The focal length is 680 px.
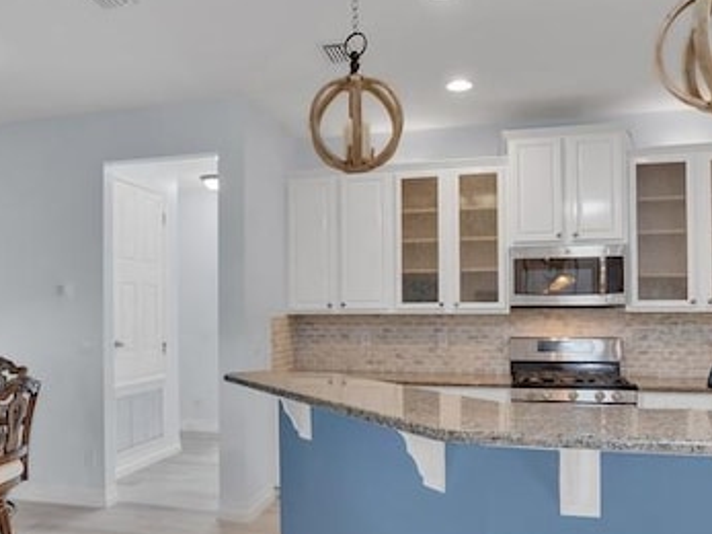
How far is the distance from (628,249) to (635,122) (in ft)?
3.34

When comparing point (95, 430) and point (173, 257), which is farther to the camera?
point (173, 257)

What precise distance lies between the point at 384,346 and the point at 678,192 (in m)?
2.31

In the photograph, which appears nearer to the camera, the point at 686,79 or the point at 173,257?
the point at 686,79

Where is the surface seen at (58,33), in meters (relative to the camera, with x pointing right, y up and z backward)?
(-1.52, 1.18, -3.46)

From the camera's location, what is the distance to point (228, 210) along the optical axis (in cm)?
448

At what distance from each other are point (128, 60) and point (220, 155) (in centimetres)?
90

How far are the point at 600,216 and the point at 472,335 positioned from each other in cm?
125

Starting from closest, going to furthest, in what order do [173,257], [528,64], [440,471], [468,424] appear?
[468,424], [440,471], [528,64], [173,257]

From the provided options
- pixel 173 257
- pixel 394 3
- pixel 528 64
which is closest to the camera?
pixel 394 3

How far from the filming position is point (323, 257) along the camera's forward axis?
5.13 meters

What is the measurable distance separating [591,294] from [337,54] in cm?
235

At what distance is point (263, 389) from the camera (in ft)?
8.30

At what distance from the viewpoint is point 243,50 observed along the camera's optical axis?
3.74m

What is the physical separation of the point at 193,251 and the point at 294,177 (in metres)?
2.82

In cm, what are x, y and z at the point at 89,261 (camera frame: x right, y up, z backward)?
(-191, 3, -475)

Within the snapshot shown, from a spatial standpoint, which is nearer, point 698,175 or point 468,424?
point 468,424

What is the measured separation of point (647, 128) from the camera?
16.6ft

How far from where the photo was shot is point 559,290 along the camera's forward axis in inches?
187

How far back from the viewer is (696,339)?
16.0 feet

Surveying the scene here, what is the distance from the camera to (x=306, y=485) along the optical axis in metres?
2.82

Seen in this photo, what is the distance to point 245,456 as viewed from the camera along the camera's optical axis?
4.39 metres

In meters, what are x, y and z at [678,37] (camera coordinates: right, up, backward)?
(1.65, 1.17, -3.70)
